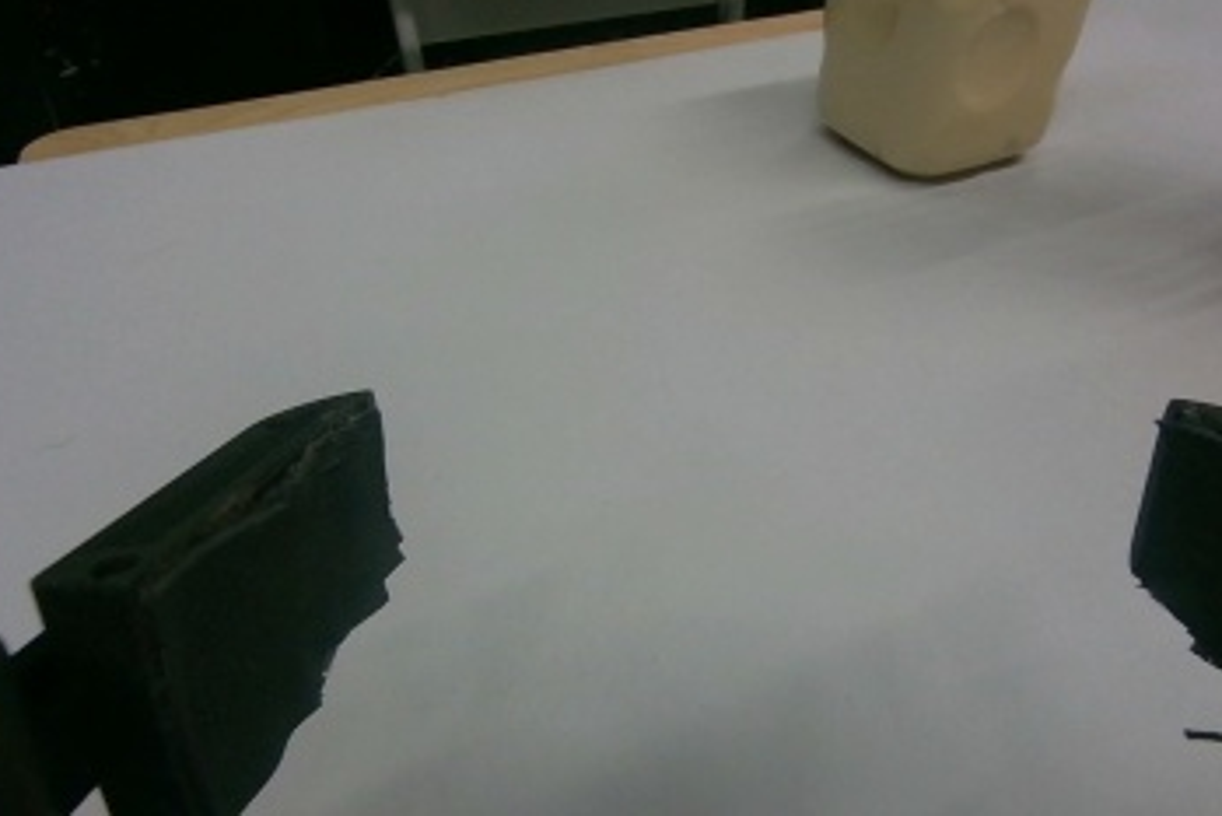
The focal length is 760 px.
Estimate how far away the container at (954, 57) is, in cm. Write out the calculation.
Actual size ≈ 9.6 cm
Edge pixels: (821, 78), (1059, 78)
Size in pixels = 1059 − 821 = 238 px
Distance from the camera = focal length × actual size ÷ size in pixels = 760 × 9.6 ÷ 238 = 30.7 cm
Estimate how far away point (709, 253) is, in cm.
27.7
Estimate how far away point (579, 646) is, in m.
0.16
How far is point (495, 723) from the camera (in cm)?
15.0
